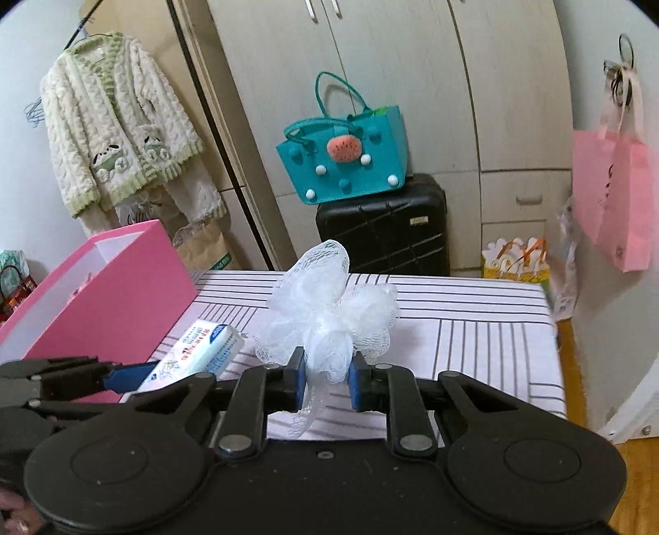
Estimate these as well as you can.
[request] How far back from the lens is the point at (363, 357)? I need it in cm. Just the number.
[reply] 12.2
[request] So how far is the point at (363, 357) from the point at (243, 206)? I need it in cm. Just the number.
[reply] 81.4
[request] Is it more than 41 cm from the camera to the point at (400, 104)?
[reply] Yes.
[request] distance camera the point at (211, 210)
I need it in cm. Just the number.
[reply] 121.0
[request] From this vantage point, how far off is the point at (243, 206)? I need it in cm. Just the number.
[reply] 85.2
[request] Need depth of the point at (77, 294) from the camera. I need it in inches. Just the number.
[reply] 8.4
